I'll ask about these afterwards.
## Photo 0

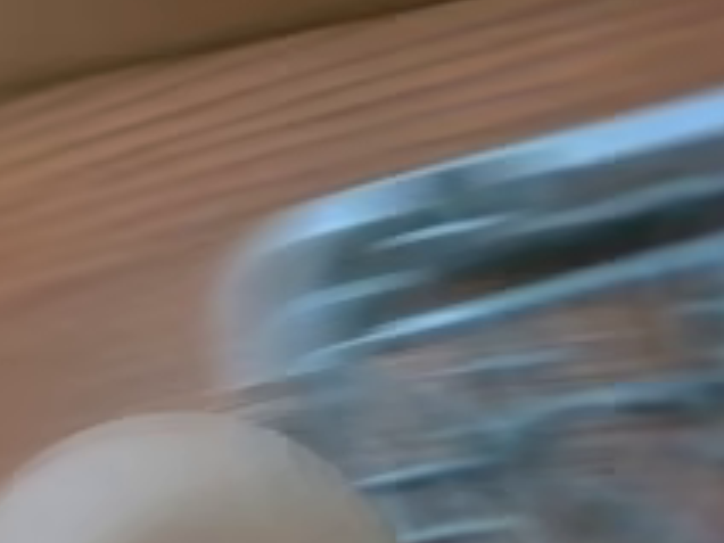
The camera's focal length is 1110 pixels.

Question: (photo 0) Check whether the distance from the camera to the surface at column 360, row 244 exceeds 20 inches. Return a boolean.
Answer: false

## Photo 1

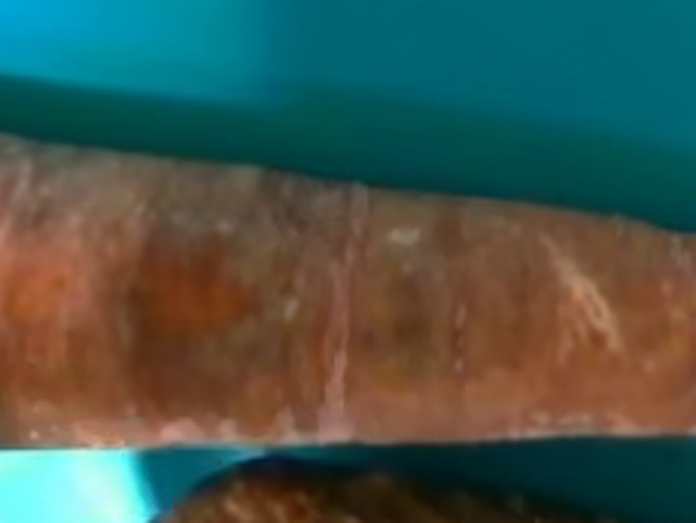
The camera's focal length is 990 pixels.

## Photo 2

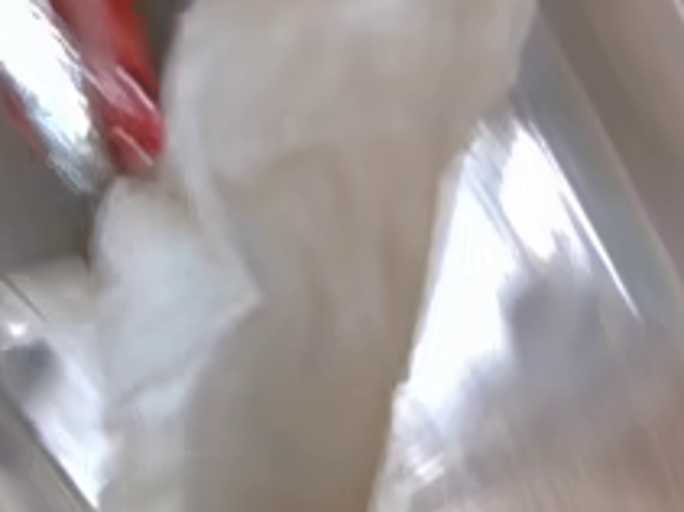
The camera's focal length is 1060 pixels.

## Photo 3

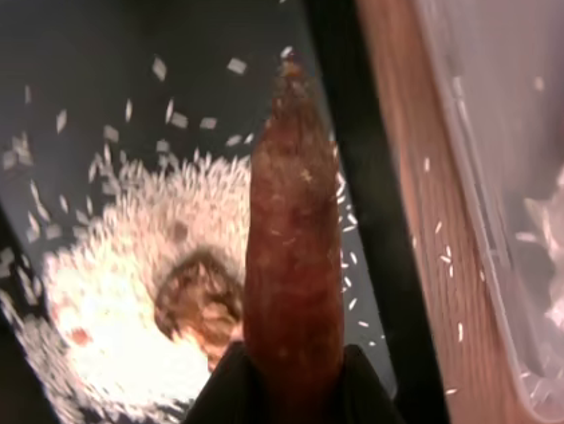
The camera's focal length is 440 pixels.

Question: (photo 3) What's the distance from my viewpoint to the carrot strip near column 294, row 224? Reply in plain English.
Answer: Approximately 3.1 inches.

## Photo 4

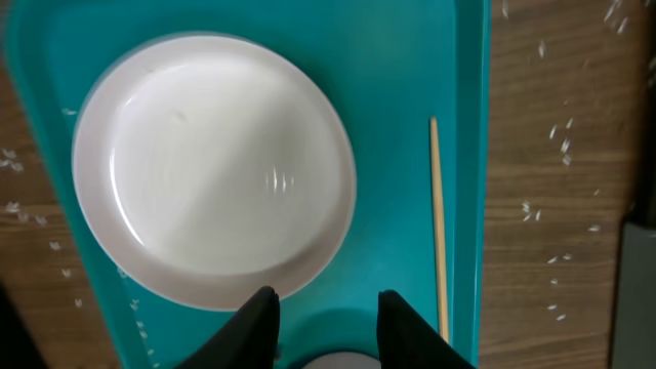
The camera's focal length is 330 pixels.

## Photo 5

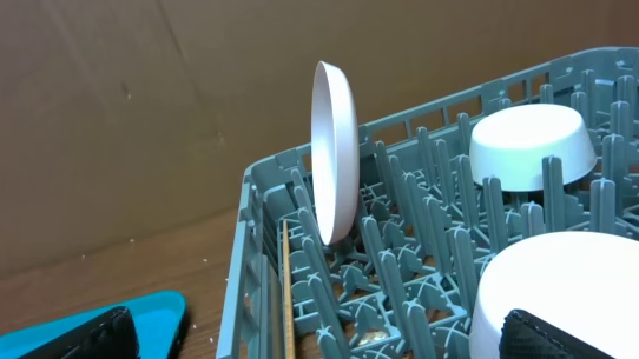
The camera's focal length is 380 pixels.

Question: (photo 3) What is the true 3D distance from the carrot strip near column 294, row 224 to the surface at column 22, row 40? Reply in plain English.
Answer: It's about 6.2 inches.

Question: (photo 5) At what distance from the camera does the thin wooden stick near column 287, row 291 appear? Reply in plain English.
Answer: Somewhere near 14.4 inches.

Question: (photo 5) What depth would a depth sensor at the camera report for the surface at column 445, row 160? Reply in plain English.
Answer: 16.6 inches from the camera.

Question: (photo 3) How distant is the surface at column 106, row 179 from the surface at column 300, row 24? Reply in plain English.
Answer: About 4.2 inches, straight-line.

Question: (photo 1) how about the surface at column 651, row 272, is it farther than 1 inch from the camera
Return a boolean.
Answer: true

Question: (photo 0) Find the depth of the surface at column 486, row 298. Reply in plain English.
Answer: I'd estimate 14.0 inches.

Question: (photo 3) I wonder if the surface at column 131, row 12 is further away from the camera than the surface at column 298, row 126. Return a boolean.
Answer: true

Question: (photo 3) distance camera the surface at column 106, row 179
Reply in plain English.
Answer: It's 7.5 inches away.

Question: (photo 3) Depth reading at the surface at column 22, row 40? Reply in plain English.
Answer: 6.8 inches.

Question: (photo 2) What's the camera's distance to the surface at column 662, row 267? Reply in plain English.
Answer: 12.3 inches or so.

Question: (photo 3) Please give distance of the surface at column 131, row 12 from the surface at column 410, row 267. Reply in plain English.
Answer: That's roughly 6.4 inches.

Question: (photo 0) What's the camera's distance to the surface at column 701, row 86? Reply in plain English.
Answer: About 15.1 inches.

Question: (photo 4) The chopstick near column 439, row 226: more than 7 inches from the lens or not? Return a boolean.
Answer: true

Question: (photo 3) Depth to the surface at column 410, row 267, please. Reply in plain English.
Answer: 7.9 inches.

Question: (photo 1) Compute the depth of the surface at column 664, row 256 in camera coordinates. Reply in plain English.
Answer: 2.5 inches from the camera.

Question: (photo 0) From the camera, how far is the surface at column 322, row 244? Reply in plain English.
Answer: 14.5 inches, roughly.

